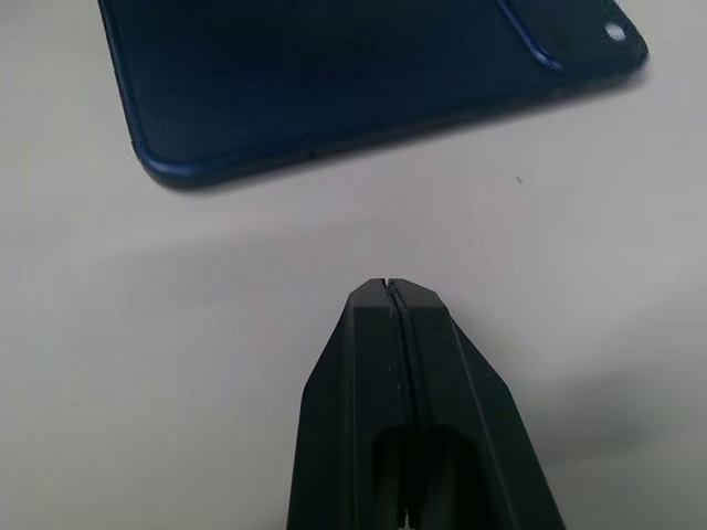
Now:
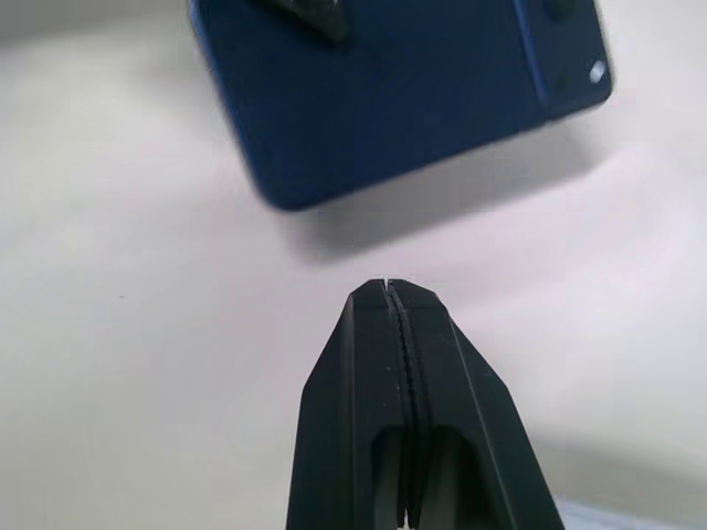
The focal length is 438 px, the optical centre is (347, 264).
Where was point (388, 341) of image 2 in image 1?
on the gripper
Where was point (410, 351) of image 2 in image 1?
on the gripper
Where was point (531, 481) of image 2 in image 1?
on the gripper
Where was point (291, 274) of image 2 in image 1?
hidden
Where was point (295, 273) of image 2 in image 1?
hidden
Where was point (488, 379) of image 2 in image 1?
on the gripper
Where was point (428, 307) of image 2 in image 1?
on the gripper
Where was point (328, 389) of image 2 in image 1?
on the gripper
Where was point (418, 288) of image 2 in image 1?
on the gripper
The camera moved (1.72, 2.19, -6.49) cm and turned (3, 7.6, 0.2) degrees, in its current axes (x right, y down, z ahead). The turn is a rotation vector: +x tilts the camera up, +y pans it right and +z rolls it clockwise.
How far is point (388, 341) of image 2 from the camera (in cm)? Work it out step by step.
In image 1: it moves with the camera, so can't triangulate
Depth ≈ 7.1 cm
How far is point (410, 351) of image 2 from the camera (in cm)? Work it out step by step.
In image 1: it moves with the camera, so can't triangulate
Depth ≈ 6.8 cm
